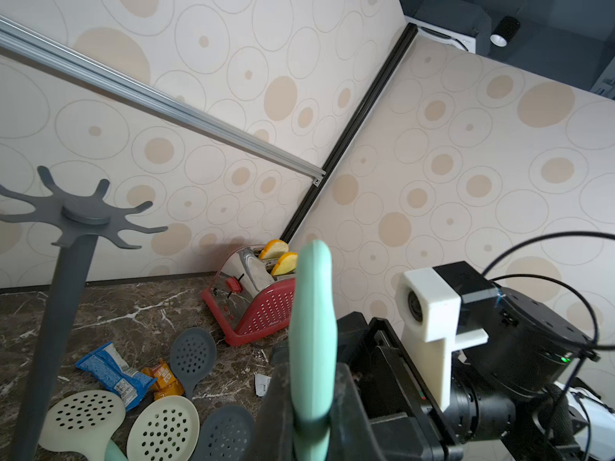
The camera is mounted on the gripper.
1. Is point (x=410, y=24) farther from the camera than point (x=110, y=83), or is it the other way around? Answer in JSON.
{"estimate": "point (x=410, y=24)"}
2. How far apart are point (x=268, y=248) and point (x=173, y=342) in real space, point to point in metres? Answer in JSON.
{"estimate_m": 0.307}
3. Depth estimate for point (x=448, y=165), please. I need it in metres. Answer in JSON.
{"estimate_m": 0.737}
